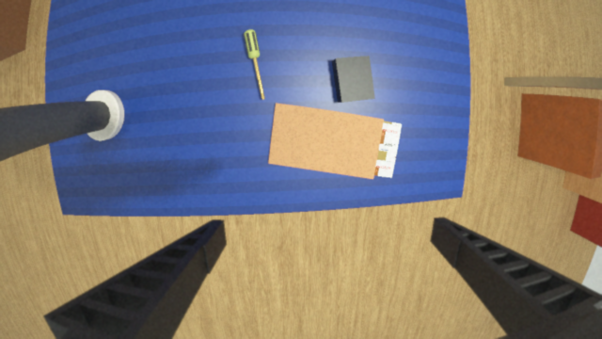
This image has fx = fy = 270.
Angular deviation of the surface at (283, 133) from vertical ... 78 degrees
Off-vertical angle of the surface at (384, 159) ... 90 degrees
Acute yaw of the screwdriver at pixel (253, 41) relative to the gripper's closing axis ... 79 degrees
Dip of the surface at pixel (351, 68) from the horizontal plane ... 0 degrees
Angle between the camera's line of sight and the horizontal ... 75 degrees
